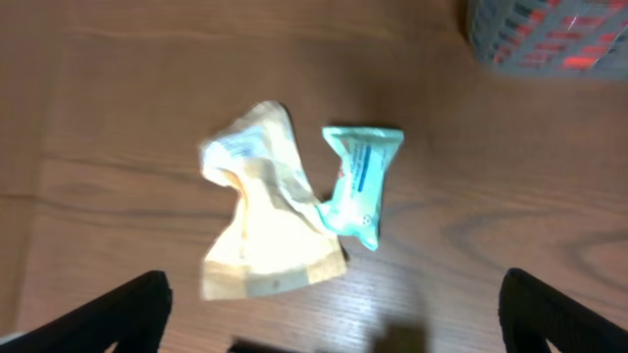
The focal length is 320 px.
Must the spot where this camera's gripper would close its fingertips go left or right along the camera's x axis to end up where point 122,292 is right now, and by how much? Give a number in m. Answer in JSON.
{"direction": "left", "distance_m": 0.046}

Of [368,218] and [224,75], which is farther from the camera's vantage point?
[224,75]

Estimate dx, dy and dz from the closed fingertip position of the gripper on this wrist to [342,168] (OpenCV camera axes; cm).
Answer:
(2.9, -4.3, 23.7)

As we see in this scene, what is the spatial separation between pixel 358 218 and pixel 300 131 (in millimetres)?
131

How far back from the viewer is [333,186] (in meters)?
0.378

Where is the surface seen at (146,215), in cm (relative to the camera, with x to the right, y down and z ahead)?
(-23.2, 5.2, 43.3)

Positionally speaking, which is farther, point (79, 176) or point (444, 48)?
point (79, 176)

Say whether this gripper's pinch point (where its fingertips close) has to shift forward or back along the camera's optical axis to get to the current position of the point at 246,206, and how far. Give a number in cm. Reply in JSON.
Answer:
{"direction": "forward", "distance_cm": 24.5}

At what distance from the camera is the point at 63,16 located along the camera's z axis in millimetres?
486

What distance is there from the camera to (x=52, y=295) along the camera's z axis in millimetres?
462

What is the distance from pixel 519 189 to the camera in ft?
1.096

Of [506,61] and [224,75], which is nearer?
[506,61]

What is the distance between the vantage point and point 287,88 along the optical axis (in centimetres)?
39.7

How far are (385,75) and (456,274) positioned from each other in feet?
0.779

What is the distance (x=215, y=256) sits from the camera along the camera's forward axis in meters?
0.351

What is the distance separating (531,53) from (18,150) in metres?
0.684

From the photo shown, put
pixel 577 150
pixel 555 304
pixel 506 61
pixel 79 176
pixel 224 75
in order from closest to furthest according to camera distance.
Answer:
pixel 555 304 < pixel 506 61 < pixel 577 150 < pixel 224 75 < pixel 79 176

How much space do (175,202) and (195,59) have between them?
19.5cm

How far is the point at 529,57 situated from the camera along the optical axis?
27.3 cm

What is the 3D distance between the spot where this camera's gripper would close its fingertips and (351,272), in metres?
0.287

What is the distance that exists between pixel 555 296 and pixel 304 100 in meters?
0.347

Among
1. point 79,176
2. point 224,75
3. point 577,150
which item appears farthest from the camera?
point 79,176

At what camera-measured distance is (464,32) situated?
35.5cm

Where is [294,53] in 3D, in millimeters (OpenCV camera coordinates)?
(-27, -155, 398)

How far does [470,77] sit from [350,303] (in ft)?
0.944

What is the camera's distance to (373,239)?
34.2 centimetres

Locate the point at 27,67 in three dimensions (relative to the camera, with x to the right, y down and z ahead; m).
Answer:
(-0.453, -0.173, 0.496)
